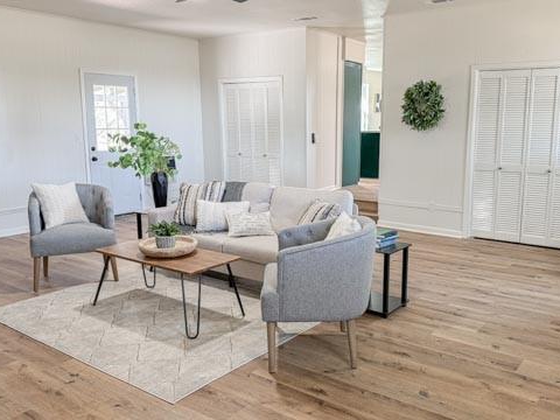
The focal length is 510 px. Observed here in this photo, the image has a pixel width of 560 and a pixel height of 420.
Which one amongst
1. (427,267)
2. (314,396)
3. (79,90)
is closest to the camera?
(314,396)

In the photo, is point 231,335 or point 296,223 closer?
point 231,335

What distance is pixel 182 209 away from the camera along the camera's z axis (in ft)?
16.1

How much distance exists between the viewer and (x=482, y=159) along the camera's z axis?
234 inches

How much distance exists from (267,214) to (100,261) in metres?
1.93

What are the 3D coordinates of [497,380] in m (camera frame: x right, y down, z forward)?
(1.21, 0.95, 2.79)

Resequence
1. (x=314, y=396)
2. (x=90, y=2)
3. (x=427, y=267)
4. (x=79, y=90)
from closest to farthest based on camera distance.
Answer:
(x=314, y=396)
(x=427, y=267)
(x=90, y=2)
(x=79, y=90)

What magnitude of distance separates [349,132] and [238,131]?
1955mm

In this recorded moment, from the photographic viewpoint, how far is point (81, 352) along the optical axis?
322cm

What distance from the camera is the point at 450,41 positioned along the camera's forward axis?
5929 millimetres

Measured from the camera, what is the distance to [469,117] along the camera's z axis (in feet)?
19.4

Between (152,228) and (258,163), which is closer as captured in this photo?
(152,228)

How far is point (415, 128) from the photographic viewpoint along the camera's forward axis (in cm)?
631

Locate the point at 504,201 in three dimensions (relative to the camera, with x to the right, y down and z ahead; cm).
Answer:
(262, -10, 584)

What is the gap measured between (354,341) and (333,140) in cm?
564

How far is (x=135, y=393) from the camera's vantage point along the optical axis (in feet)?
9.00

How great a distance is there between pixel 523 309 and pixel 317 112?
15.3 ft

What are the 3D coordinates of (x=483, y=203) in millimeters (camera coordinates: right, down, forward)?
(2432, -77, 6002)

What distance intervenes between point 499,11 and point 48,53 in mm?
5519

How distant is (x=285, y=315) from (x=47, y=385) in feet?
4.42

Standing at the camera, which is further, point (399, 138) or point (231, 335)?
point (399, 138)

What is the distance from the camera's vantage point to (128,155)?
518 cm

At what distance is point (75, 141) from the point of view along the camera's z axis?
7118mm
